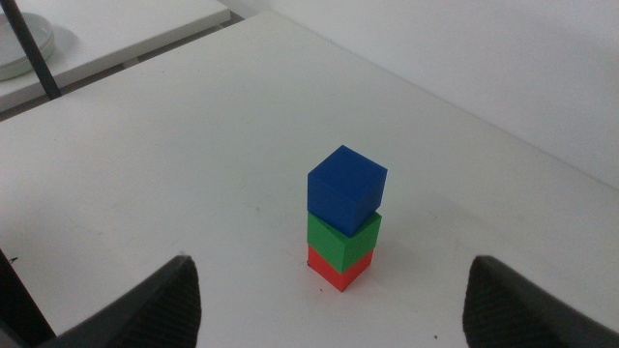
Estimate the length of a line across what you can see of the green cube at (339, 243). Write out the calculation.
Actual span ~ 6.8 cm
Edge pixels: (308, 243), (375, 243)
Span in the image = 375 - 308 = 67 px
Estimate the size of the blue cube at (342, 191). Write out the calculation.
Actual span ~ 6.8 cm
Edge pixels: (324, 220), (364, 157)
Span in the image = sqrt((364 - 324)**2 + (220 - 157)**2) = 75 px
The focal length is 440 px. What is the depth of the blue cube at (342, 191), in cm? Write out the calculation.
Distance = focal length * actual span / span in the image = 440 * 6.8 / 75 = 39.9 cm
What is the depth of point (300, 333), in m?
0.430
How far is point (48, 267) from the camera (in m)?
0.477
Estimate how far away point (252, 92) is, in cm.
69.1
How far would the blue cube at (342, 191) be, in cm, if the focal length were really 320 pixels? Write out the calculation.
Distance = focal length * actual span / span in the image = 320 * 6.8 / 75 = 29.0 cm
